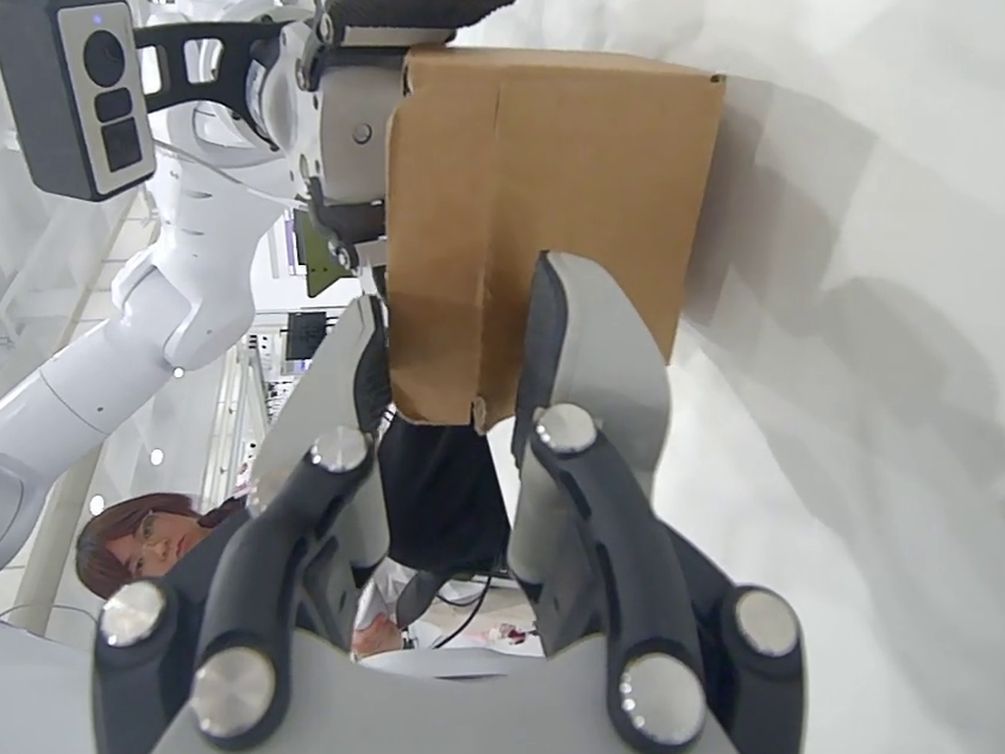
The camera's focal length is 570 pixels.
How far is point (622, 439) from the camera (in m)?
0.095
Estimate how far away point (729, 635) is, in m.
0.067
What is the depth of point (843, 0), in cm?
11.7
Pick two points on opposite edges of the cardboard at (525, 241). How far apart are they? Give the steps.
Real size: about 7.8 cm
Endpoints: (389, 234), (691, 250)
Apparent size = sqrt((691 - 389)^2 + (250 - 234)^2) = 302 px
